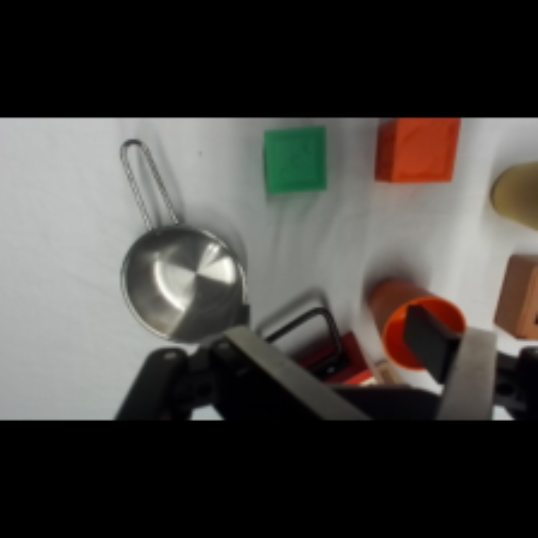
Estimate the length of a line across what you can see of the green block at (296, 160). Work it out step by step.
Real size ≈ 5.4 cm
Edge pixels: (265, 160), (325, 160)
Apparent size = 325 − 265 = 60 px
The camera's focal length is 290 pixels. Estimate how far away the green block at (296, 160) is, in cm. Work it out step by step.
Distance = focal length × real size ÷ apparent size = 290 × 5.4 ÷ 60 = 26.1 cm
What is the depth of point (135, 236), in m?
0.337
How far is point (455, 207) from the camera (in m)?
0.315
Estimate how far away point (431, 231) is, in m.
0.323
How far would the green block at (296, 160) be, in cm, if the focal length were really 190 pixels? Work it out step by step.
Distance = focal length × real size ÷ apparent size = 190 × 5.4 ÷ 60 = 17.1 cm
